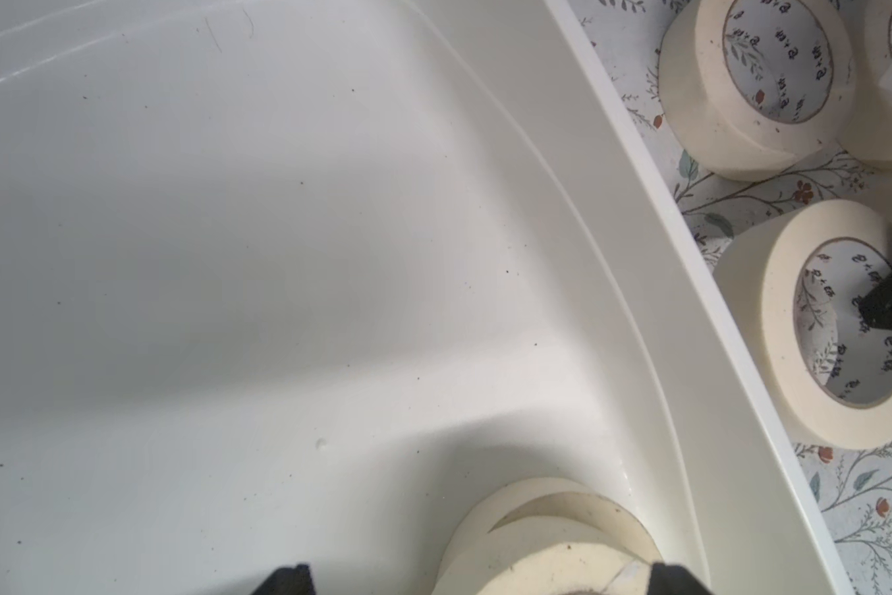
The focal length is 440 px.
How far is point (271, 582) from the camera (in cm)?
8.6
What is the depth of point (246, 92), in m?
0.23
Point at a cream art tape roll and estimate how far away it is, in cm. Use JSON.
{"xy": [753, 51], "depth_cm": 30.8}
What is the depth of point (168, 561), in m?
0.20
